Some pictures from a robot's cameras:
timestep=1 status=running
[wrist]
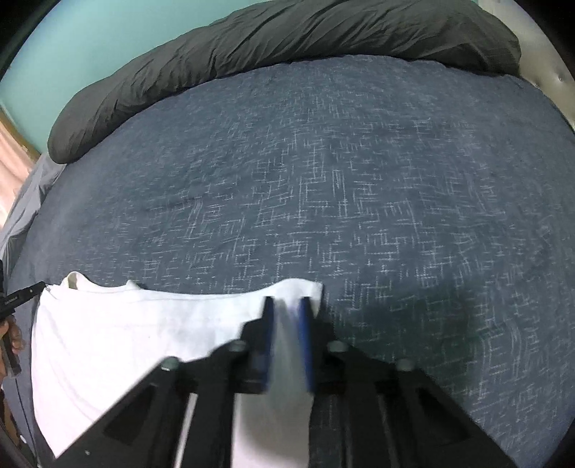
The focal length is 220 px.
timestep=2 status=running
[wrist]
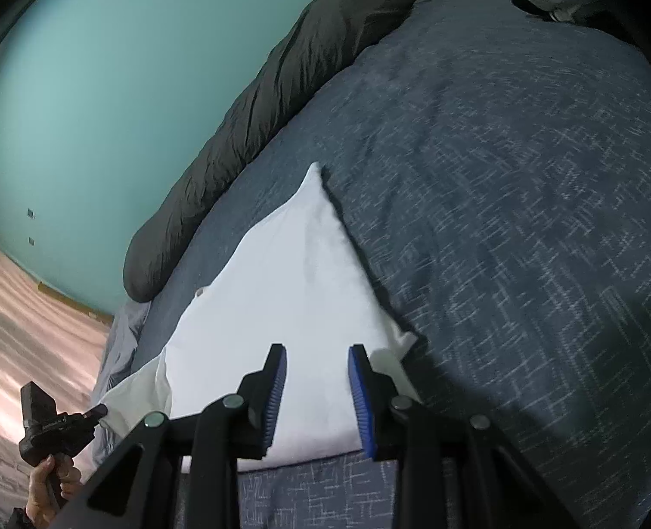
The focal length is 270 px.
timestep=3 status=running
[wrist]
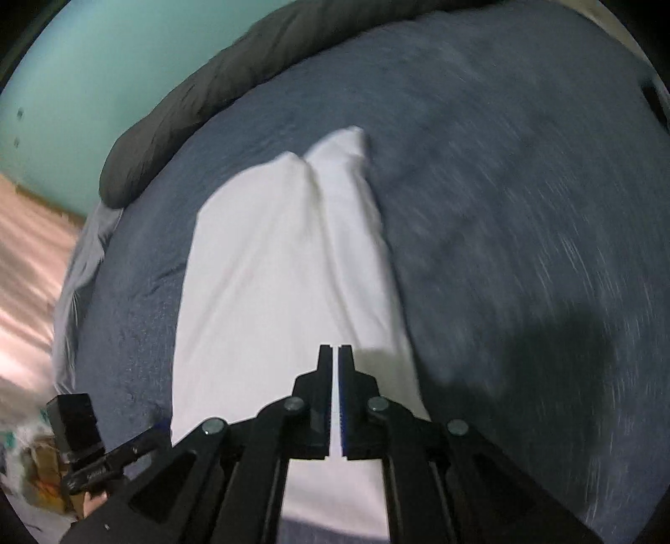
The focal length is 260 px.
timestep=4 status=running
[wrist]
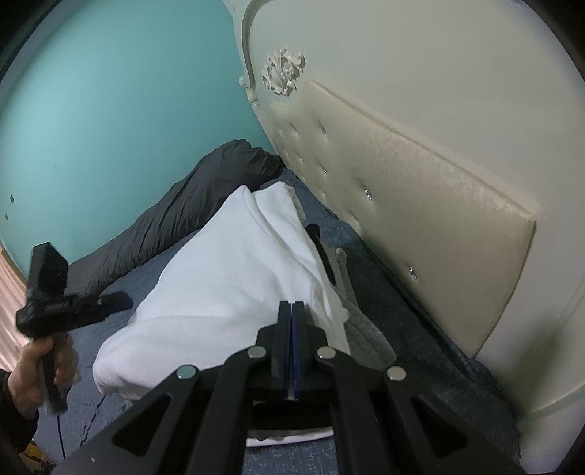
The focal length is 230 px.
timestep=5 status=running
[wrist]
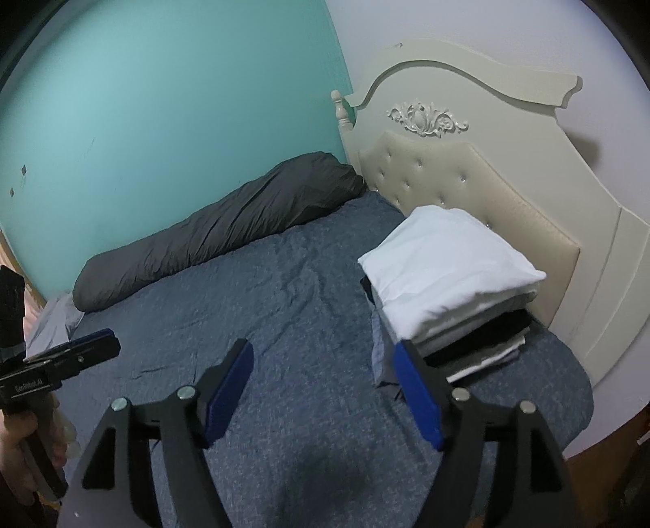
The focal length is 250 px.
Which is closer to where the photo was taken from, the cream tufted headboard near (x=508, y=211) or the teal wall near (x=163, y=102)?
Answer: the cream tufted headboard
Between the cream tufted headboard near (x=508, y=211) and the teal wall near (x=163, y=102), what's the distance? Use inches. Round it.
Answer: 59 inches
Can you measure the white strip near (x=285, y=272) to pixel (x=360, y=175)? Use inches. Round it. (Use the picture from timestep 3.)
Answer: 4 inches
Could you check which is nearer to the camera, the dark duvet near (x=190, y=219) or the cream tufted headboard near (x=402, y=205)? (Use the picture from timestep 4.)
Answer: the cream tufted headboard
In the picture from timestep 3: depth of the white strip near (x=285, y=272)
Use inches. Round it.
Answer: 7 inches
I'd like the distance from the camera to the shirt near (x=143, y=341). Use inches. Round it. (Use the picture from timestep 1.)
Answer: 5 inches
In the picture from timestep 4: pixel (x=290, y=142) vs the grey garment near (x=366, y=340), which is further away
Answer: pixel (x=290, y=142)
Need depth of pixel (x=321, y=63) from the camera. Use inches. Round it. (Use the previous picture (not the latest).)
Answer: 9 inches
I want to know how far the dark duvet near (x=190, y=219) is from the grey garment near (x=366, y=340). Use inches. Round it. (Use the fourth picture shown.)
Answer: 38 inches
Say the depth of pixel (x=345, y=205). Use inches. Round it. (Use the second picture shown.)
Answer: 10 inches
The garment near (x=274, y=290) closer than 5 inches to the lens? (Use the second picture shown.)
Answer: no
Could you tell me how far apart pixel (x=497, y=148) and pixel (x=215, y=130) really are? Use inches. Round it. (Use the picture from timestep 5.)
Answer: 48 inches
